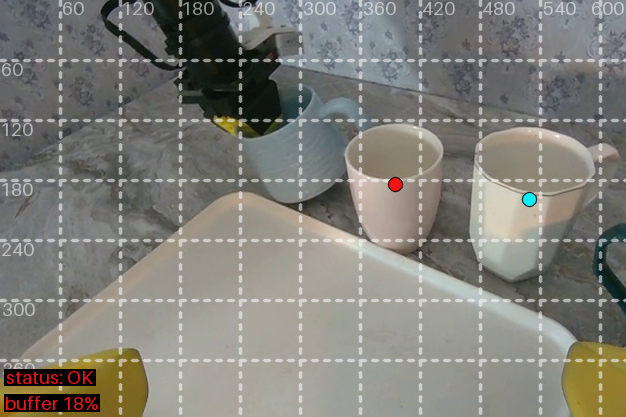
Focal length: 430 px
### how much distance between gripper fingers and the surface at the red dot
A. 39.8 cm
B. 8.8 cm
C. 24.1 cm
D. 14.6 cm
C

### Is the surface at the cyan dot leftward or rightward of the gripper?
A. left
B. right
B

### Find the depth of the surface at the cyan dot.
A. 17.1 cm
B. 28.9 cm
B

